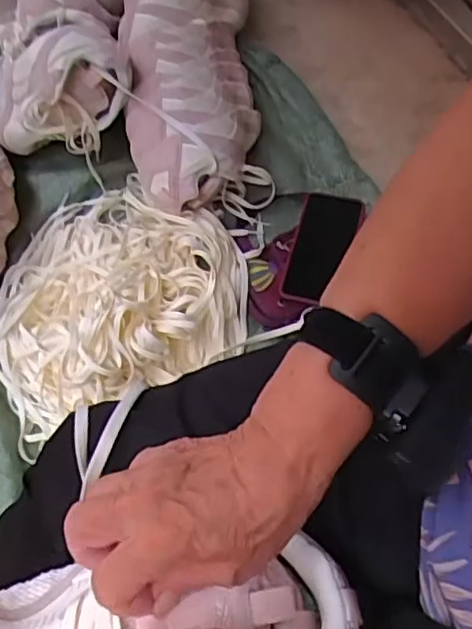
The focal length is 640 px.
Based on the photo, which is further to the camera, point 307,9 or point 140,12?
point 307,9

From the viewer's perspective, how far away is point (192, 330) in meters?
0.776

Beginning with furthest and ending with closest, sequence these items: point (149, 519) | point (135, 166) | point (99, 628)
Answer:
point (135, 166)
point (99, 628)
point (149, 519)

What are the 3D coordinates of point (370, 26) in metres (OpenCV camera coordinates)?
(0.232, -0.497, 1.081)

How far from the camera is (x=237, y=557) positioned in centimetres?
29.2

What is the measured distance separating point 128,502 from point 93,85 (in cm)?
64.8

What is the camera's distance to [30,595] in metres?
0.377

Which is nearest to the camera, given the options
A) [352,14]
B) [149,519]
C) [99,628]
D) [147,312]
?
[149,519]

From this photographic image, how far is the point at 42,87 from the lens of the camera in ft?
2.592

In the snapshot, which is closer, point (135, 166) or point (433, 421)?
point (433, 421)

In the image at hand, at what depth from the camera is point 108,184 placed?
2.974 feet

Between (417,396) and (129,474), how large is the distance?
14.9 cm

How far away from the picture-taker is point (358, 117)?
1006 mm

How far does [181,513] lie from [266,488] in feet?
0.130

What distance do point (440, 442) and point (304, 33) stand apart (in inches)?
36.27

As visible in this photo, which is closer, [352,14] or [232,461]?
[232,461]

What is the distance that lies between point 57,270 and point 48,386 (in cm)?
15.5

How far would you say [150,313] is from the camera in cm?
78.6

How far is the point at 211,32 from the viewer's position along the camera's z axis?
2.995ft

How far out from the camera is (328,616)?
33.6 centimetres

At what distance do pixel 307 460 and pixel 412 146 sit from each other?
811 mm

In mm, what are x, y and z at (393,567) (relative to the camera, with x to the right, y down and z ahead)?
(96, 153, 391)

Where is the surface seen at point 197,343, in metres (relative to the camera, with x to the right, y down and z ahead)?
(-0.047, 0.036, 0.793)
